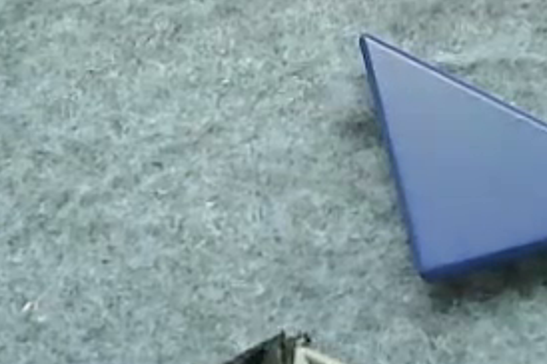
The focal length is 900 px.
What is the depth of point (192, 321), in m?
0.169
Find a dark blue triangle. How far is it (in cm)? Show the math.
Location: (498, 185)
Edges: (450, 274), (529, 117)
Size in pixels = sqrt((529 - 450)**2 + (274 - 117)**2) = 176 px
Real size ~ 3.0 cm
Distance from the camera = focal length * real size / size in pixels = 900 * 3.0 / 176 = 15.3 cm
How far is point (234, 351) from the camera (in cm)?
16.6
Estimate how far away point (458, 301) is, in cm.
16.0
